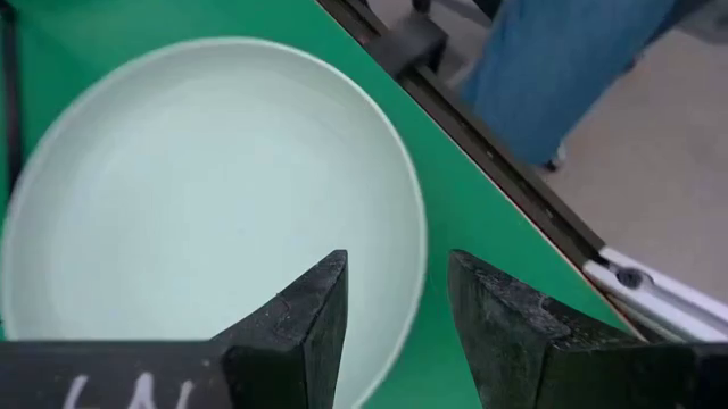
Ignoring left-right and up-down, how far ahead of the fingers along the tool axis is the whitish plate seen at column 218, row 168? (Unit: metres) 0.104 meters
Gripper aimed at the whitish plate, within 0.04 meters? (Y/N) N
